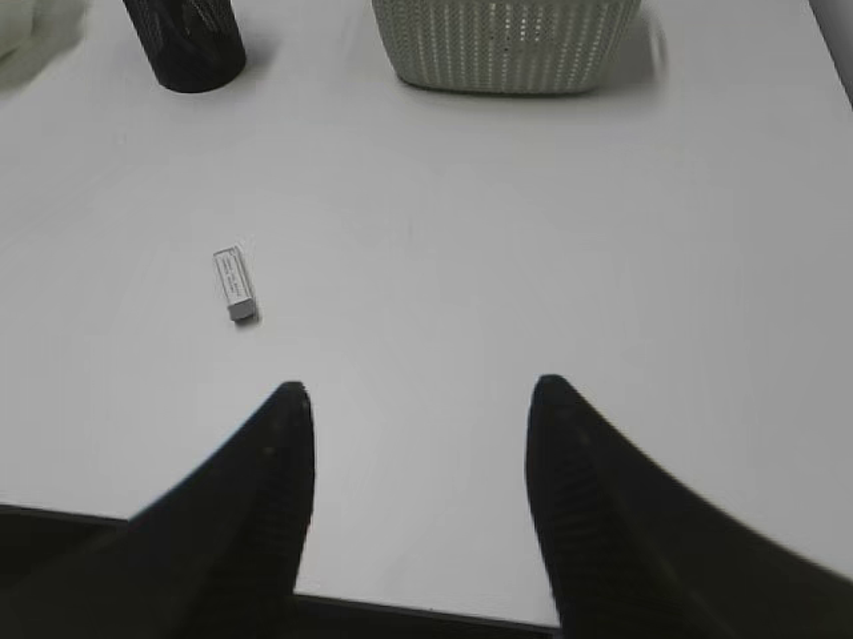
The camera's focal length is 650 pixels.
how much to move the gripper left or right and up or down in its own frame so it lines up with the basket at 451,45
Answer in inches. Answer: right by 1.1 in and up by 1.6 in
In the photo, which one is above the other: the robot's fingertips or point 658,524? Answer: the robot's fingertips
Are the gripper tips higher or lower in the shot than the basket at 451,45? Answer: lower
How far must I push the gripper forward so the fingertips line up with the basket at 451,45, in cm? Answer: about 39.6 cm
